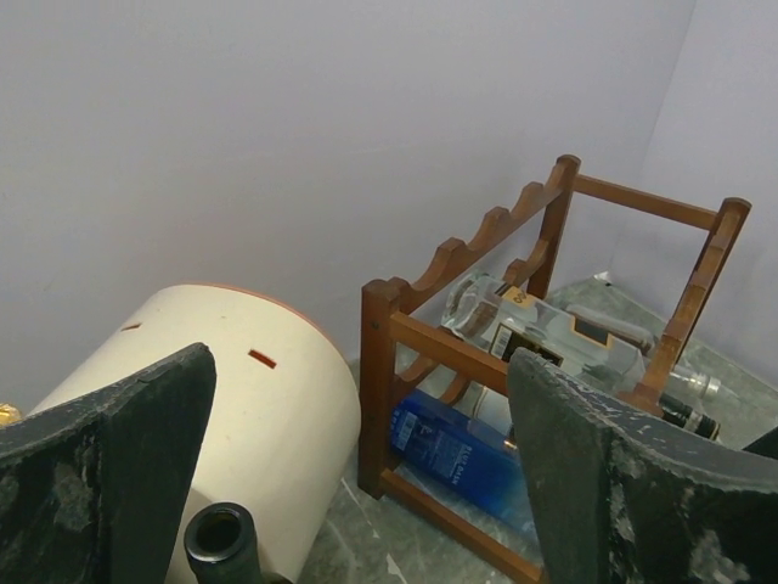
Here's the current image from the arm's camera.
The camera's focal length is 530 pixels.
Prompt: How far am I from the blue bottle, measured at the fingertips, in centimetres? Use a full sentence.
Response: The separation between the fingertips and the blue bottle measures 40.2 cm.

